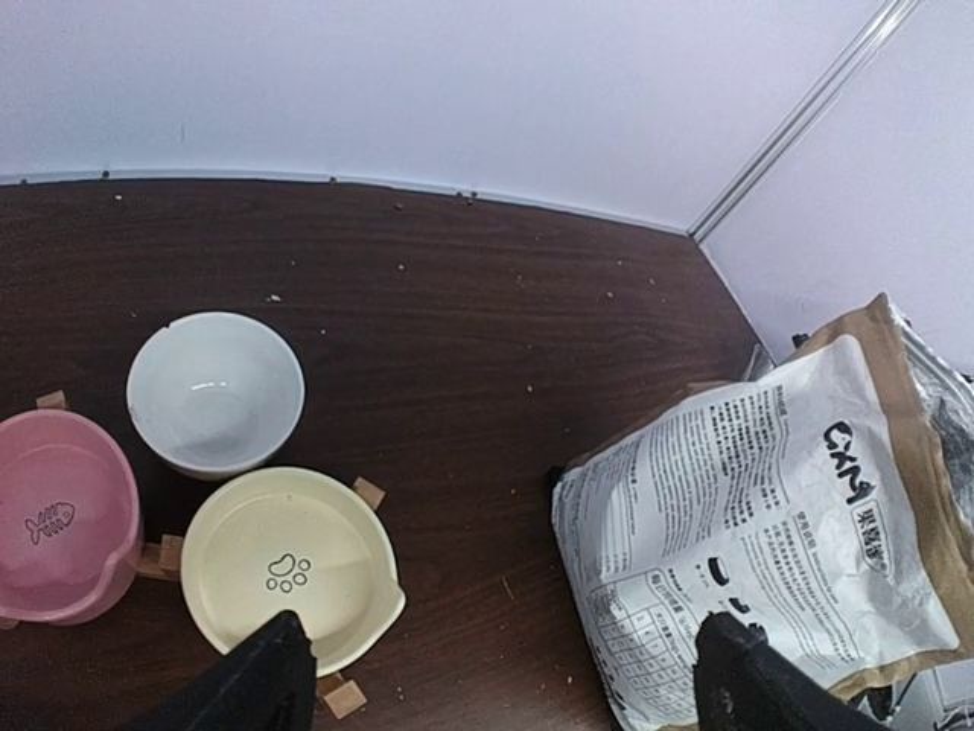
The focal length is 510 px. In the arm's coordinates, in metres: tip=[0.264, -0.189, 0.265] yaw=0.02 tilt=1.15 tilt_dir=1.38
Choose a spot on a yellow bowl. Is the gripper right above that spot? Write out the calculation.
Yellow bowl: pixel (291, 556)
Where the gripper would land: (344, 689)
Offset right in the picture ≈ -0.040 m
Offset up in the picture ≈ 0.078 m
Picture right, in the arm's axes = (cos(yaw), sin(yaw)) = (cos(0.02), sin(0.02)) = (1.000, 0.020)
Picture up, in the arm's axes = (-sin(yaw), cos(yaw)) = (-0.020, 1.000)
Move = offset right × picture right + offset up × picture up = -0.040 × (1.000, 0.020) + 0.078 × (-0.020, 1.000) = (-0.042, 0.077) m
Goal = tip + move = (0.264, -0.189) + (-0.042, 0.077) = (0.222, -0.112) m
Distance to move = √((-0.042)² + 0.077²) = 0.088 m
Lined up (within 0.02 m)? 0.088 ≥ 0.02, so no
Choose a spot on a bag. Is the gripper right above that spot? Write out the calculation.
Bag: pixel (776, 520)
Where the gripper would land: (344, 689)
Offset right in the picture ≈ 0.172 m
Offset up in the picture ≈ 0.071 m
Picture right, in the arm's axes = (cos(yaw), sin(yaw)) = (cos(0.02), sin(0.02)) = (1.000, 0.020)
Picture up, in the arm's axes = (-sin(yaw), cos(yaw)) = (-0.020, 1.000)
Move = offset right × picture right + offset up × picture up = 0.172 × (1.000, 0.020) + 0.071 × (-0.020, 1.000) = (0.171, 0.074) m
Goal = tip + move = (0.264, -0.189) + (0.171, 0.074) = (0.435, -0.115) m
Distance to move = √(0.171² + 0.074²) = 0.186 m
Lined up (within 0.02 m)? 0.186 ≥ 0.02, so no
